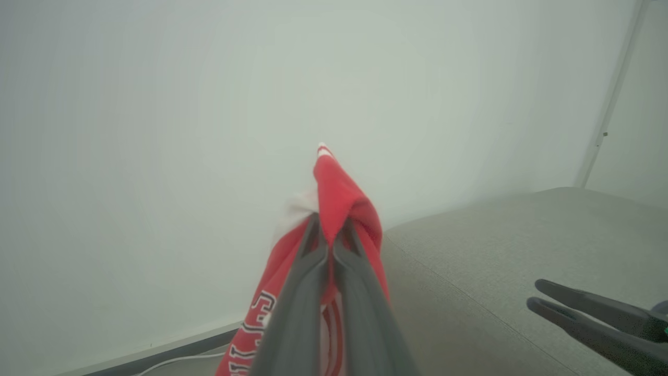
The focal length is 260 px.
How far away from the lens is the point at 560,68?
2.972ft

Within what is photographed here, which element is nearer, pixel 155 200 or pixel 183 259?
pixel 155 200

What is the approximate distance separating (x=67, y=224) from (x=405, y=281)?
657mm

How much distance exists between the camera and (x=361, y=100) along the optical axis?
1.982 ft

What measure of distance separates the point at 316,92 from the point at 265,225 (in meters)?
0.334

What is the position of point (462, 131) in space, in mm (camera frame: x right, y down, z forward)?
(399, -222, 808)

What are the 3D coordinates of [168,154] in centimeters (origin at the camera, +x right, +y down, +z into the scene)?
(-31.8, -8.6, 46.7)

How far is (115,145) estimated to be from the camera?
16.62 inches

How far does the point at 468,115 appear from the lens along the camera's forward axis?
2.590ft

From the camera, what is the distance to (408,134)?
71.4cm

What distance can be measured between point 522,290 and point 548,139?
3.211 feet

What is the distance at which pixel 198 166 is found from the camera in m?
0.499

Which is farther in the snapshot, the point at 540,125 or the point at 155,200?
the point at 540,125

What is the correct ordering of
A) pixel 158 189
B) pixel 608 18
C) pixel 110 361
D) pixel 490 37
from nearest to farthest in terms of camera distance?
pixel 158 189
pixel 110 361
pixel 490 37
pixel 608 18

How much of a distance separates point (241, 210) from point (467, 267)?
0.489m

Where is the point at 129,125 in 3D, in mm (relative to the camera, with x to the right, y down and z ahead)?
(-359, -130, 421)

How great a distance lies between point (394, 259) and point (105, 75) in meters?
0.632

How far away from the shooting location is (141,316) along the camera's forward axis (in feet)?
1.868

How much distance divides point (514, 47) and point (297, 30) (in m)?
0.684

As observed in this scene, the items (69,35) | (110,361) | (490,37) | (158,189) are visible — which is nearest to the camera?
(69,35)

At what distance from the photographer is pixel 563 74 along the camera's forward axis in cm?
93.4

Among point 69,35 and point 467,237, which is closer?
point 69,35

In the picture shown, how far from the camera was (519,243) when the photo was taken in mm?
539
